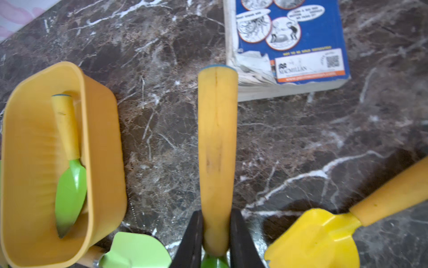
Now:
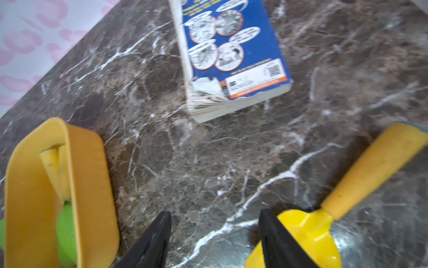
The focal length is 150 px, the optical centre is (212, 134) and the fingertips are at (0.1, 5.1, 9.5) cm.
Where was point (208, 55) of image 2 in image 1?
[259, 27]
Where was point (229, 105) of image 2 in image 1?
[274, 89]
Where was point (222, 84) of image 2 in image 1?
[271, 63]
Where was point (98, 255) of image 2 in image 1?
[108, 218]
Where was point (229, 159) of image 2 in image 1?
[258, 146]
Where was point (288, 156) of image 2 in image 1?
[323, 155]
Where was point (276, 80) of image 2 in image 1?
[333, 72]
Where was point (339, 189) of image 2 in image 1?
[375, 198]
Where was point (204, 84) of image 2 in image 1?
[251, 59]
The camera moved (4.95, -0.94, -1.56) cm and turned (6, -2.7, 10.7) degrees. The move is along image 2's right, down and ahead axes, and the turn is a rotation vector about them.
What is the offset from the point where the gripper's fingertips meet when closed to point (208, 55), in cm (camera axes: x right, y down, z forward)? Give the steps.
Same point in image 1: (259, 27)
Lens distortion: small
With the camera's turn undone = (259, 27) rotated by (-6, 2.7, -10.7) degrees = (245, 41)
Parallax in x = 245 - 208 = 37 px
Pixels from centre = 245 - 212 = 33 px
Depth = (focal length · move right - pixels from centre · move ahead) / parallax = (150 · 4.95 - 33 · (-1.56)) / 37 = (742.5 - (-51.48)) / 37 = 793.98 / 37 = 21.5 cm
Right of the camera ≈ -0.5 cm
Down from the camera ≈ -10.5 cm
Offset = (right, down, depth) - fingertips = (-0.5, -10.5, 21.5) - (0.1, 5.1, 9.5) = (-0.6, -15.6, 12.0) cm
Between the fingers? no
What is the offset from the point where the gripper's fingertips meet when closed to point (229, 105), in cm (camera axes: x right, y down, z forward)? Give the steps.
Same point in image 1: (274, 89)
Lens distortion: small
With the camera's turn undone = (274, 89) rotated by (-6, 2.7, -10.7) degrees = (272, 94)
Parallax in x = 272 - 229 = 43 px
Pixels from centre = 272 - 212 = 60 px
Depth = (focal length · move right - pixels from centre · move ahead) / parallax = (150 · 4.95 - 60 · (-1.56)) / 43 = (742.5 - (-93.6)) / 43 = 836.1 / 43 = 19.4 cm
Right of the camera ≈ 2.3 cm
Down from the camera ≈ -3.5 cm
Offset = (right, down, depth) - fingertips = (2.3, -3.5, 19.4) - (0.1, 5.1, 9.5) = (2.2, -8.6, 9.9) cm
Between the fingers? no
